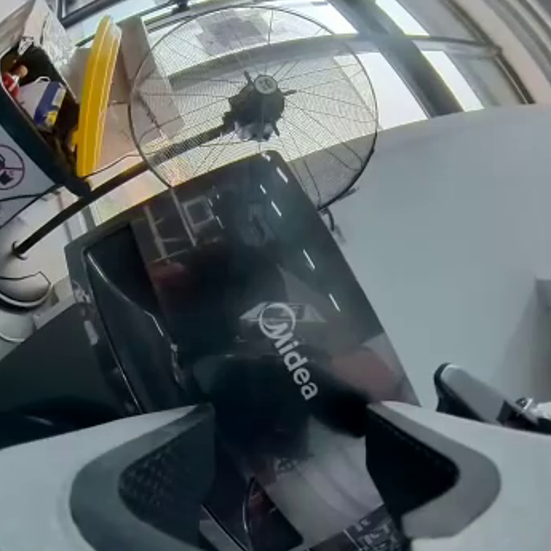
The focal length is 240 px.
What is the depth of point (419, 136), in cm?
108.7
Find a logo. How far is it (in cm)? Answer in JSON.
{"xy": [278, 320], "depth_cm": 10.0}
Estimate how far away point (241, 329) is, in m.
0.10
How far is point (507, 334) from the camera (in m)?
1.16
